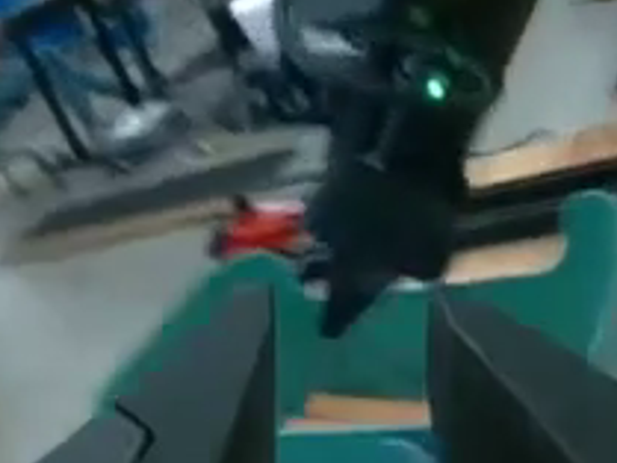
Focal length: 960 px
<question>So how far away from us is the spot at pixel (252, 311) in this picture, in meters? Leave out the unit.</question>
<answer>0.097</answer>
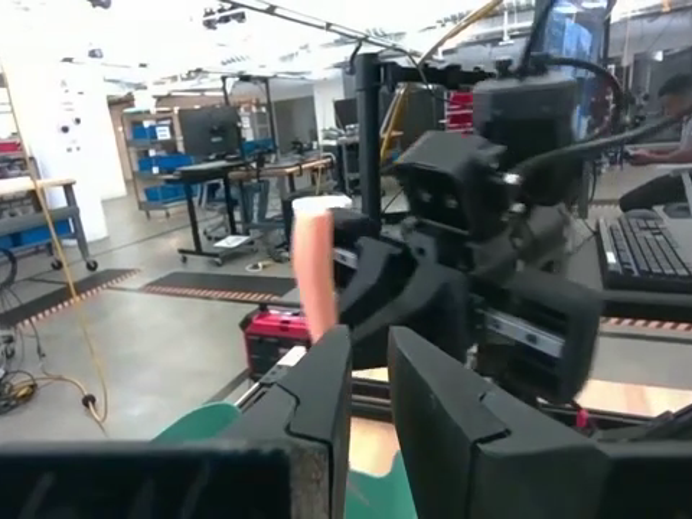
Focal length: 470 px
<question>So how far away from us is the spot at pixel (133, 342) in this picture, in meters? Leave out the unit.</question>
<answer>2.999</answer>
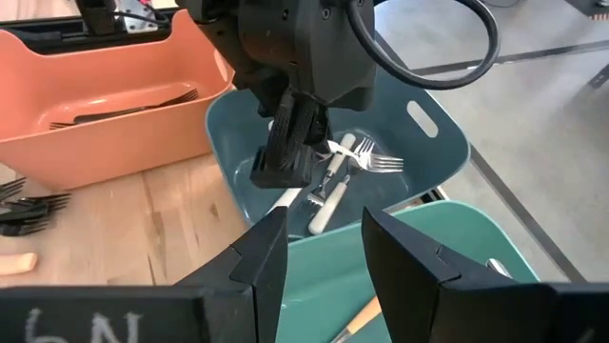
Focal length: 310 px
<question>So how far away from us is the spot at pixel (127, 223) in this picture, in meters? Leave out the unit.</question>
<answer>0.369</answer>
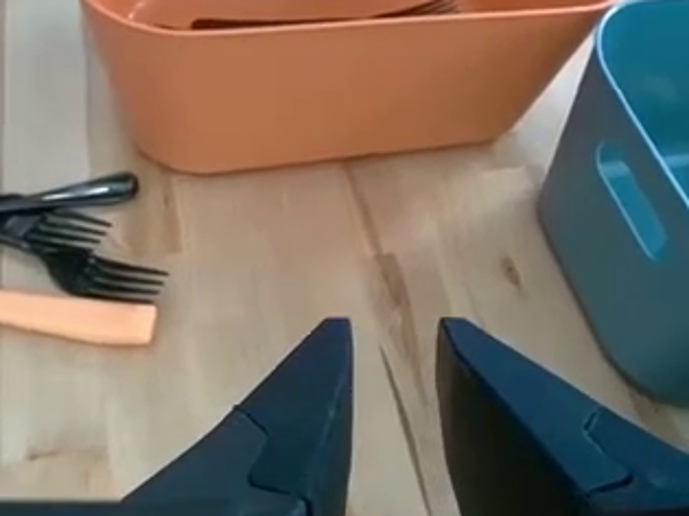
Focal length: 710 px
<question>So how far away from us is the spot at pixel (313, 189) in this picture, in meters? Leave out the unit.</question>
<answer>0.401</answer>
